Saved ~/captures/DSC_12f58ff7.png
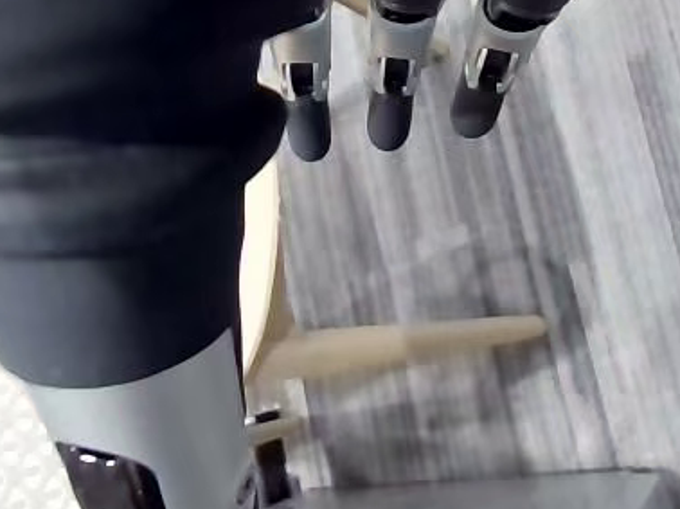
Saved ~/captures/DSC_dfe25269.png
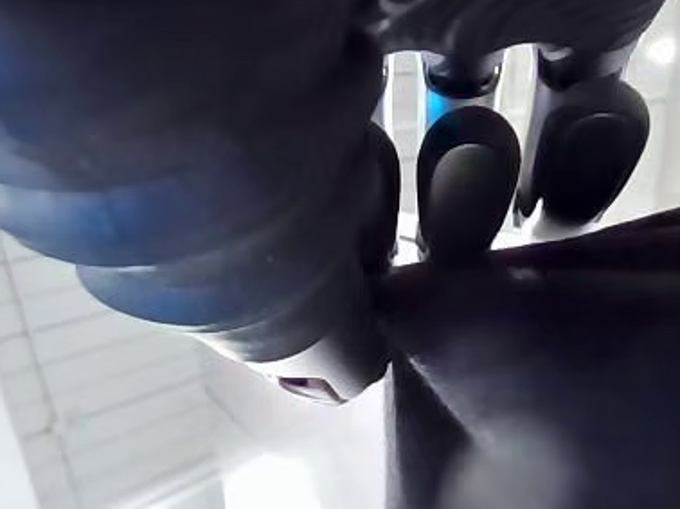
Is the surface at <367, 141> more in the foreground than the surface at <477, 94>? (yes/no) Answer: Yes
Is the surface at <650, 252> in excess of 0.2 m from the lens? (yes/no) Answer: No
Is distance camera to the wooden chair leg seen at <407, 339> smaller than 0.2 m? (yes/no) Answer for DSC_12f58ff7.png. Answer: No
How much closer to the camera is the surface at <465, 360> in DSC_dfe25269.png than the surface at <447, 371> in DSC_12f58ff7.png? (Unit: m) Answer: 0.567
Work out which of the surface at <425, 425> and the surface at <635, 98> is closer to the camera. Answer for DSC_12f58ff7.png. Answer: surface at <635, 98>
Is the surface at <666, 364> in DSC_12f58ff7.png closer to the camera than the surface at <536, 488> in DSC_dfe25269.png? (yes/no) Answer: No
